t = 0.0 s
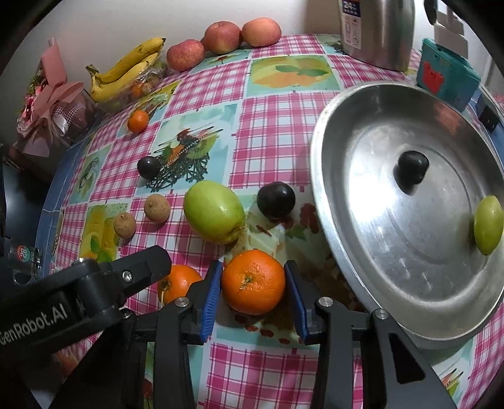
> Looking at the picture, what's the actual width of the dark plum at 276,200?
Maybe 2.6 centimetres.
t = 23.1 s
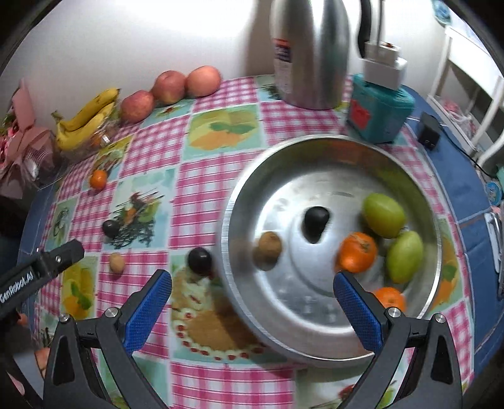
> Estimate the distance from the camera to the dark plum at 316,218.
17.1 centimetres from the camera.
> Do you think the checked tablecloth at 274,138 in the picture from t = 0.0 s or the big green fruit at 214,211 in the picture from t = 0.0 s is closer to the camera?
It looks like the big green fruit is nearer.
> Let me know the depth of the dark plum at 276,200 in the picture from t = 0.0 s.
12.7 centimetres.
